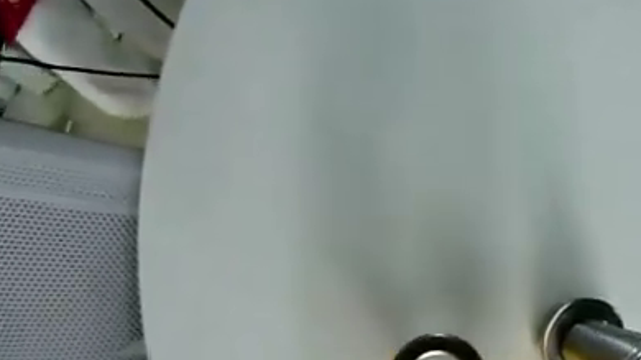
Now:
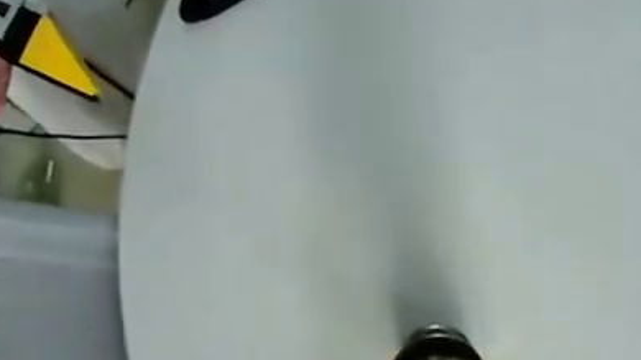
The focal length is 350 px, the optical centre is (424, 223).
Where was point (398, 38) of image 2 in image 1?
out of view
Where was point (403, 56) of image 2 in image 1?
out of view
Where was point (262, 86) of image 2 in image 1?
[342, 1]
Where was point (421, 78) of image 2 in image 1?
[532, 12]
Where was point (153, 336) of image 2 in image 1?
[174, 289]
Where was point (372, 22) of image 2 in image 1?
out of view
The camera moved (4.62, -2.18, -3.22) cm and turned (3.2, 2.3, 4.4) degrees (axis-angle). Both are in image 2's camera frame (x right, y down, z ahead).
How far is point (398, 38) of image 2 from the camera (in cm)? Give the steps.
Match in image 1: out of view, so can't triangulate
Depth by eye ≈ 21.0 cm
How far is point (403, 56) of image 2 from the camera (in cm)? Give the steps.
Match in image 1: out of view, so can't triangulate
Depth by eye ≈ 20.7 cm
